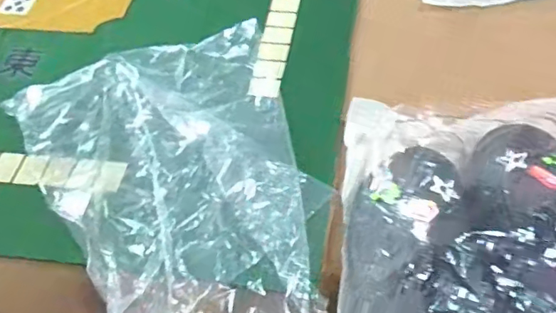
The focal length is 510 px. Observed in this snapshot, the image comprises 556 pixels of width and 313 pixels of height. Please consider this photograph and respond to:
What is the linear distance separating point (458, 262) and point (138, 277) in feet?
0.98

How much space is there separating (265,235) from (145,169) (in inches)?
6.31

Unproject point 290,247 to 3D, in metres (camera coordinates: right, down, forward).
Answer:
(0.013, 0.091, 0.506)

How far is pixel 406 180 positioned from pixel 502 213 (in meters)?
0.09

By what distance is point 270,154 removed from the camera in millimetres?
565

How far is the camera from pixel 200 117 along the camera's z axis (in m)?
0.60

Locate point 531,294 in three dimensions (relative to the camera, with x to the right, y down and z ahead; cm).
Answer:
(18.8, 10.3, 35.6)

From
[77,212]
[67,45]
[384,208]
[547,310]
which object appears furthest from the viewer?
[67,45]

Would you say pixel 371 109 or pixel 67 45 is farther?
pixel 67 45

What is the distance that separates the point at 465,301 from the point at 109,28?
0.60m

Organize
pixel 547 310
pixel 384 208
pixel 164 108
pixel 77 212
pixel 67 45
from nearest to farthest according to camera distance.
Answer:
pixel 547 310, pixel 384 208, pixel 77 212, pixel 164 108, pixel 67 45

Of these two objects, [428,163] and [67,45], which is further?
[67,45]

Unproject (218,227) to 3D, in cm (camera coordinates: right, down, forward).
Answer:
(-5.8, 7.1, 51.9)

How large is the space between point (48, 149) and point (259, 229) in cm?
23.8

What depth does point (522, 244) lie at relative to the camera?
37.3 centimetres

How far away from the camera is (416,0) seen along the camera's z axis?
691 mm

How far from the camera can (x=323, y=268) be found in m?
0.51

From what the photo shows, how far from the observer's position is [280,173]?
1.813 feet

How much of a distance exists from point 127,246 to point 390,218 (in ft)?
0.85

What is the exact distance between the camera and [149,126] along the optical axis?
0.59 meters

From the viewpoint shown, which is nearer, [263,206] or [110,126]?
[263,206]

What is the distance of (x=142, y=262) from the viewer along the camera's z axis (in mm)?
512

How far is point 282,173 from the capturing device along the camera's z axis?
0.55 m
